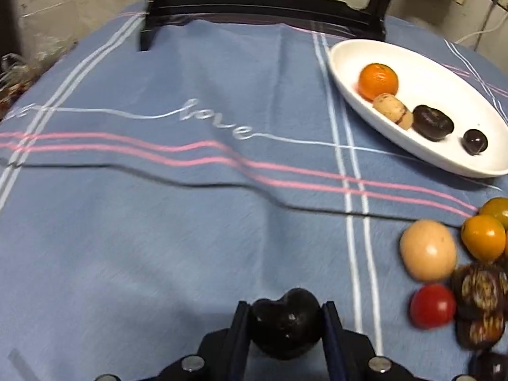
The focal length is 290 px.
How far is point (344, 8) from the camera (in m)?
0.34
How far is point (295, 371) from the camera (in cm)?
14.9
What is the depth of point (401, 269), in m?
0.20
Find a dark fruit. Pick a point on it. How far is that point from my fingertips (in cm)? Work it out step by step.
Where the fingertips would meet: pixel (283, 310), depth ≈ 13.1 cm
Dark fruit: pixel (285, 330), depth ≈ 10.8 cm
Ahead = object depth − fingertip depth = 10.8 − 13.1 = -2.3 cm
Right of the fingertips ≈ 0.1 cm
Down from the fingertips ≈ 0.2 cm
Total distance = √(ahead² + right² + down²) = √((-2.3)² + 0.1² + 0.2²) = 2.3 cm
